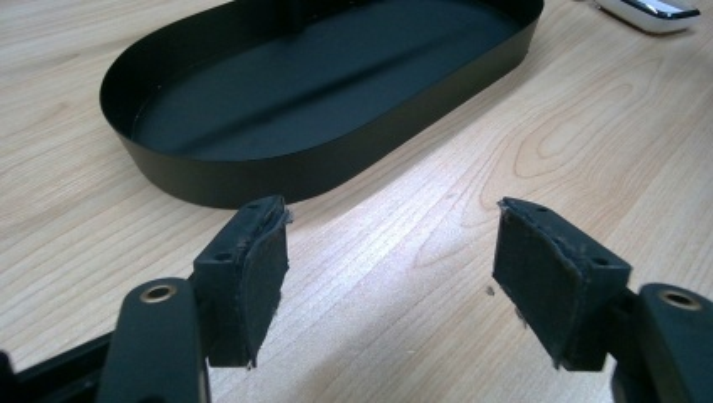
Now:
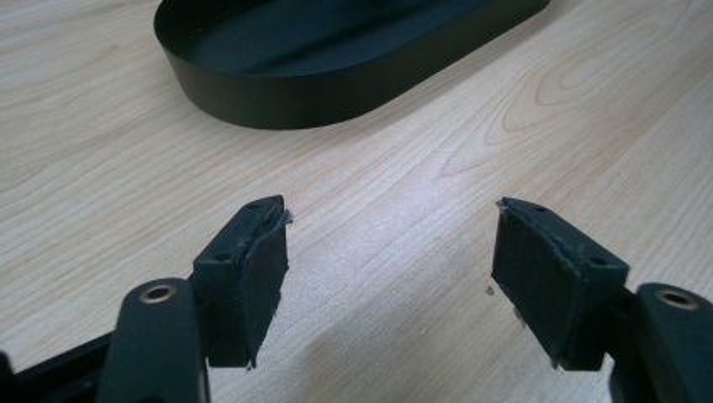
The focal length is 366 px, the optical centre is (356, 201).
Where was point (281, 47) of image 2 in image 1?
[246, 108]
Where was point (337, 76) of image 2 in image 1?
[299, 157]
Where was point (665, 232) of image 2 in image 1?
hidden
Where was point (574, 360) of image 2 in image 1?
on the gripper
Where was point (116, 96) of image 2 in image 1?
[59, 166]
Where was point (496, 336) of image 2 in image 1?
out of view
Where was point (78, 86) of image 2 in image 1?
[16, 153]
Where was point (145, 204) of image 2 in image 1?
[78, 306]
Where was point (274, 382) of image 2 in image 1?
out of view
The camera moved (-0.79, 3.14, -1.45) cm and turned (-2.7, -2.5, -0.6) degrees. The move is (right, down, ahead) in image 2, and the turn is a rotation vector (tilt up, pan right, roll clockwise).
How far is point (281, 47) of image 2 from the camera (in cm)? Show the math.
Match in image 1: (246, 108)
Lens distortion: small
Without the rotation = (246, 108) rotated by (2.7, 2.5, 0.6) degrees = (263, 90)
Parallax in y = 90 - 47 = 43 px
Pixels from centre = 90 - 201 = -111 px
Depth = (focal length · move down - pixels from centre · move ahead) / parallax = (366 · 3.14 - (-111) · (-1.45)) / 43 = (1149.24 - 160.95) / 43 = 988.29 / 43 = 23.0 cm
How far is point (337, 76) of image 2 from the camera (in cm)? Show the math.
Match in image 1: (299, 157)
Lens distortion: small
Without the rotation = (299, 157) rotated by (2.7, 2.5, 0.6) degrees = (315, 139)
Parallax in y = 139 - 76 = 63 px
Pixels from centre = 139 - 201 = -62 px
Depth = (focal length · move down - pixels from centre · move ahead) / parallax = (366 · 3.14 - (-62) · (-1.45)) / 63 = (1149.24 - 89.9) / 63 = 1059.34 / 63 = 16.8 cm
